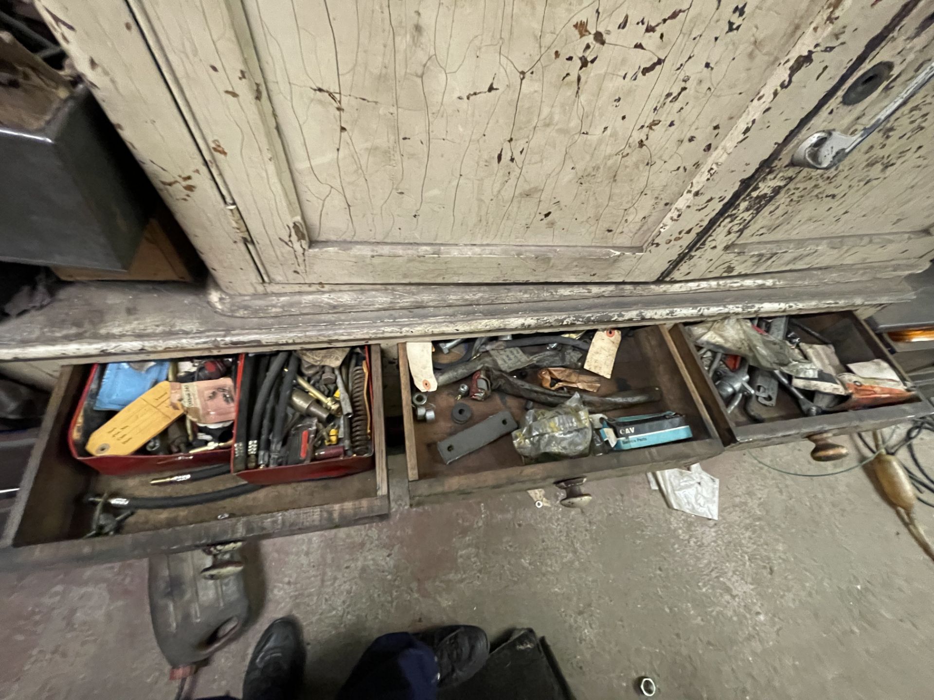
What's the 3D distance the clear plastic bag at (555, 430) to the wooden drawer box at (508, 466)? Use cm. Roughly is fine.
About 8 cm.

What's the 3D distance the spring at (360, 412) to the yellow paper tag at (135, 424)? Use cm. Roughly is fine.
About 28 cm.

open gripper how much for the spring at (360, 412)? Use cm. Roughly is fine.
Something like 2 cm.

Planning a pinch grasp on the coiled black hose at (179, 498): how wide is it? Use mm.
The coiled black hose at (179, 498): about 12 mm.

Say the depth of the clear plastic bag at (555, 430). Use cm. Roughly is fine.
67 cm from the camera.

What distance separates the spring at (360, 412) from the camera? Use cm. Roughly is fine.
The spring at (360, 412) sits about 67 cm away.

